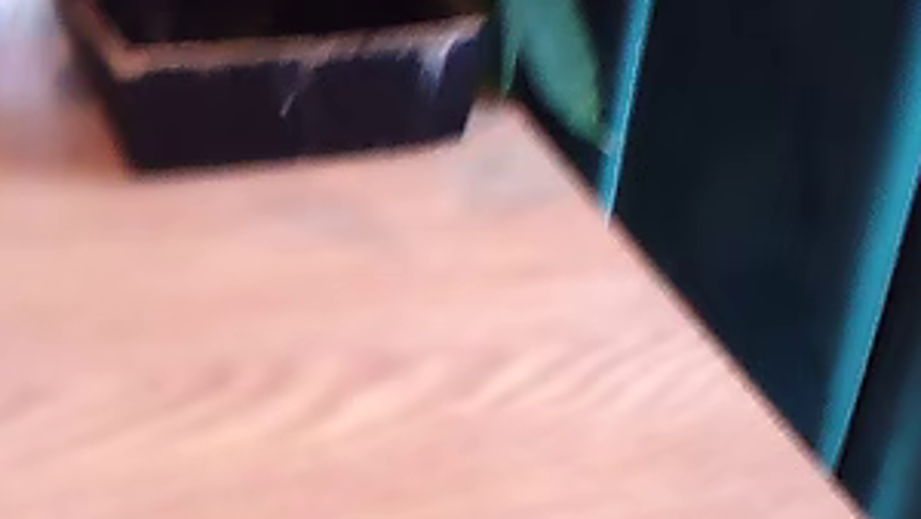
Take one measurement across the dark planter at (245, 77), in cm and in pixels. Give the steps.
Actual size ~ 12.8 cm
Opposite edges: (74, 43), (463, 122)
Apparent size = sqrt((463 - 74)**2 + (122 - 43)**2) = 397 px
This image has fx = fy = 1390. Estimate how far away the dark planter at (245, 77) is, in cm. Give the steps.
Depth = focal length * actual size / apparent size = 1390 * 12.8 / 397 = 44.8 cm
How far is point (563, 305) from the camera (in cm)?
39.4
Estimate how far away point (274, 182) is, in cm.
44.3
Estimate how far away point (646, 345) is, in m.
0.38
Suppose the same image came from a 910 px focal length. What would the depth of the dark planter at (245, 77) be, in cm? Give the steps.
Depth = focal length * actual size / apparent size = 910 * 12.8 / 397 = 29.3 cm
